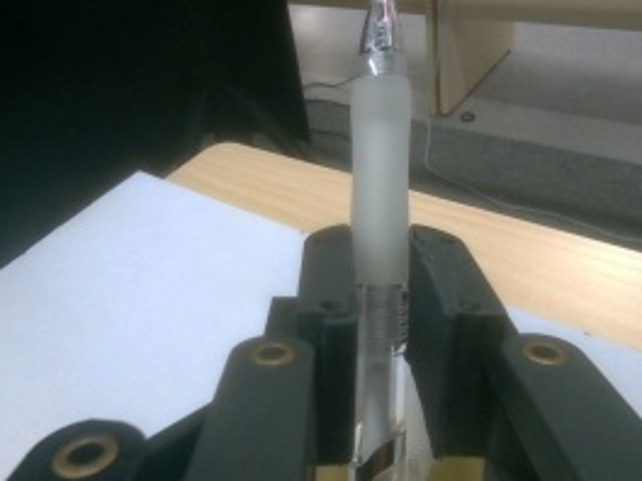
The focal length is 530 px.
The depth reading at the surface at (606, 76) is 1.7 metres.
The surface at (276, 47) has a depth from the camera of 1.3 metres.
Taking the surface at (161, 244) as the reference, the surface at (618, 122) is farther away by 1.1 metres.
